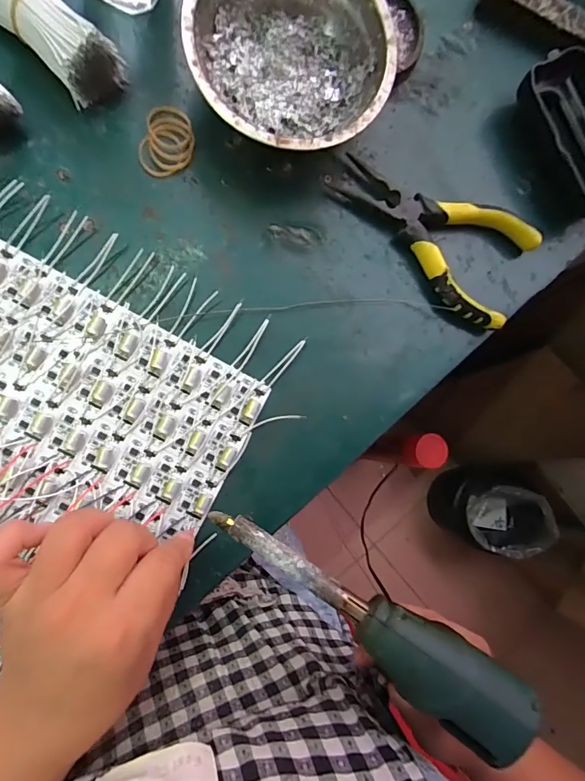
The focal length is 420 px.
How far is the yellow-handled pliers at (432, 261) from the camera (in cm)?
29.3
